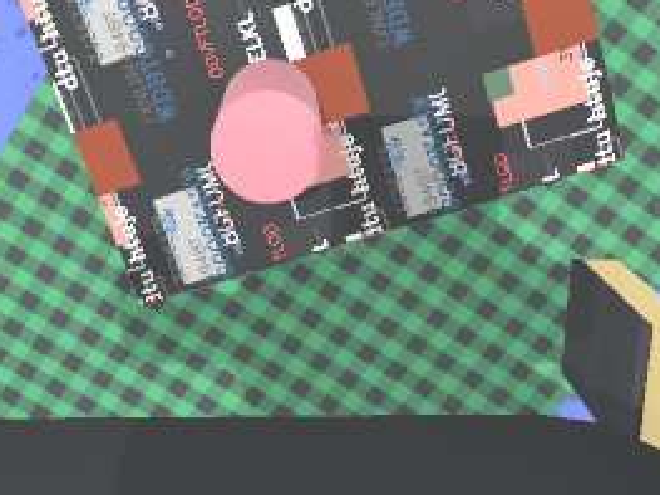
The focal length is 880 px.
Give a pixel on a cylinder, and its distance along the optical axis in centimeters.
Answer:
(267, 131), 24.3 centimeters

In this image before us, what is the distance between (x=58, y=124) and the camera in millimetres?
315

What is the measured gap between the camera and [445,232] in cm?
33.8

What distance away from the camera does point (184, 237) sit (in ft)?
1.037

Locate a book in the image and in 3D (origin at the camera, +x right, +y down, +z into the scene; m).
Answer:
(377, 18), at (0.015, -0.077, 0.293)

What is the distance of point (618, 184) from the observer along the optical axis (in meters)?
0.335

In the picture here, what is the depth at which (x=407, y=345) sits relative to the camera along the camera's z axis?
1.160 ft
